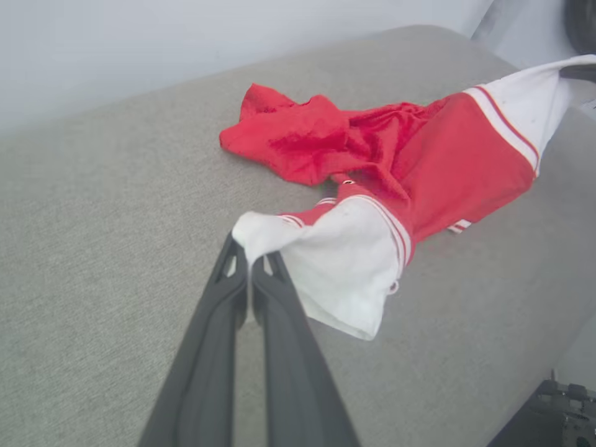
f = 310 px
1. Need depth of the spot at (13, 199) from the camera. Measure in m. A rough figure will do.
0.27 m
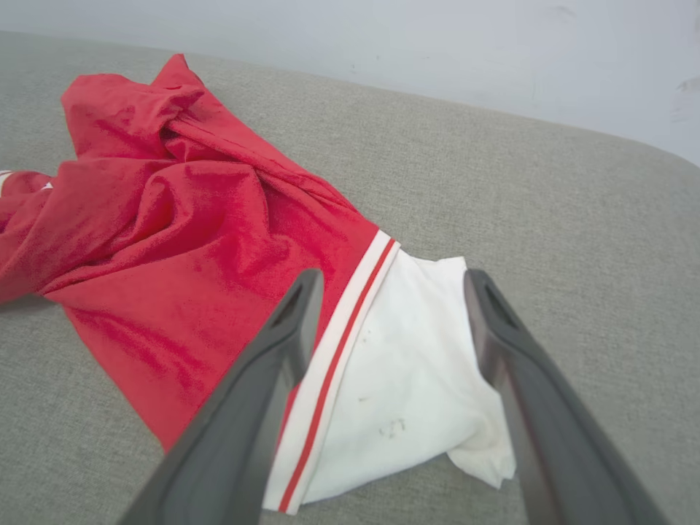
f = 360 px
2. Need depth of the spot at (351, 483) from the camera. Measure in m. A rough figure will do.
0.17 m
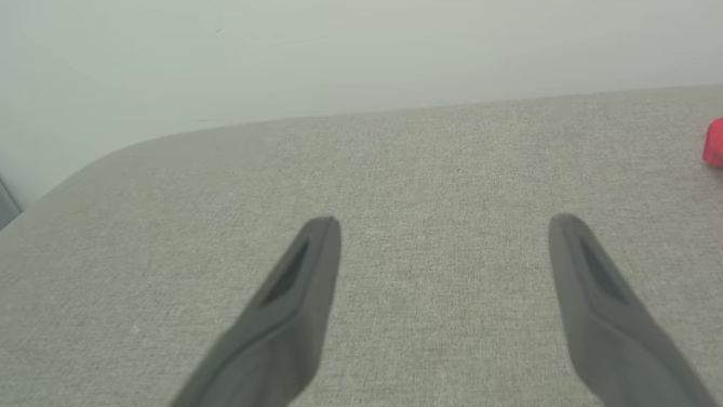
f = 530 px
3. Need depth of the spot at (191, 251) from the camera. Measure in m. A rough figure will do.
0.33 m
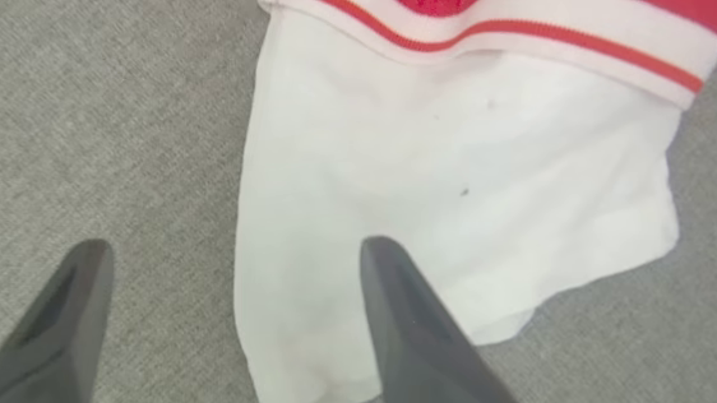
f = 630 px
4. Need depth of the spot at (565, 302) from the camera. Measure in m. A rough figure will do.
0.20 m
